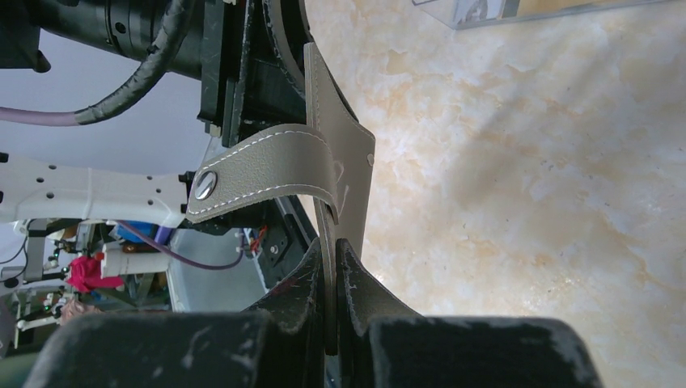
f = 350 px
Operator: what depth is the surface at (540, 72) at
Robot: Maybe 28.3 cm.
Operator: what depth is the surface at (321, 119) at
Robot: Maybe 12.6 cm.
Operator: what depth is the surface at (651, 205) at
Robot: Maybe 22.6 cm.
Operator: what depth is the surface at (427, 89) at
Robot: Maybe 36.8 cm.
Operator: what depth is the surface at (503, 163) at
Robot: Maybe 30.2 cm.
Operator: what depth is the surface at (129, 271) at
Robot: Maybe 95.5 cm.
